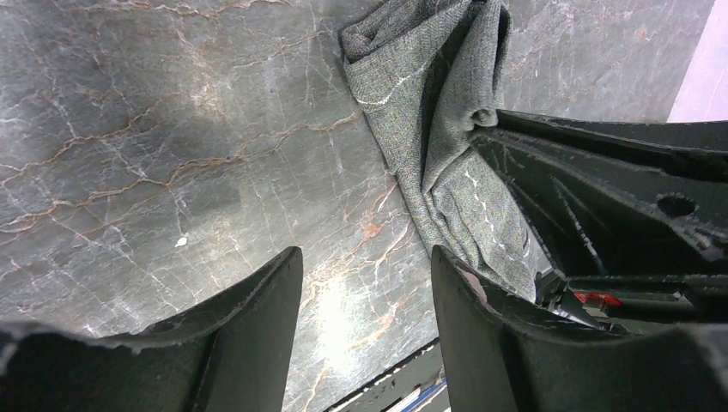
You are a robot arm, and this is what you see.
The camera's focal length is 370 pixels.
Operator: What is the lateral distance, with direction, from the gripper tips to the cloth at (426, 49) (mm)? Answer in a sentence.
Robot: The lateral shift required before the jaws line up with the cloth at (426, 49) is 28 millimetres to the right.
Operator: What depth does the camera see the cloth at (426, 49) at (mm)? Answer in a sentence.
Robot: Looking through the camera, the cloth at (426, 49) is about 170 millimetres away.
